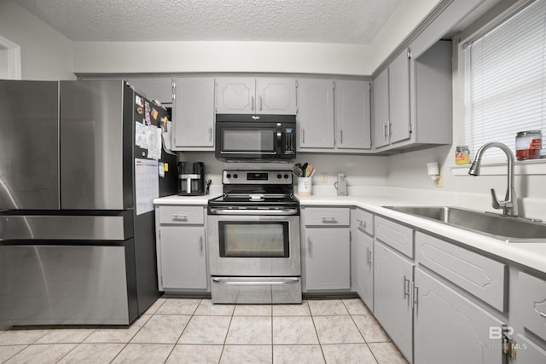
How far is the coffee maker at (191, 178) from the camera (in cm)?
229.5
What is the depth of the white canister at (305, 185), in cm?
246.7
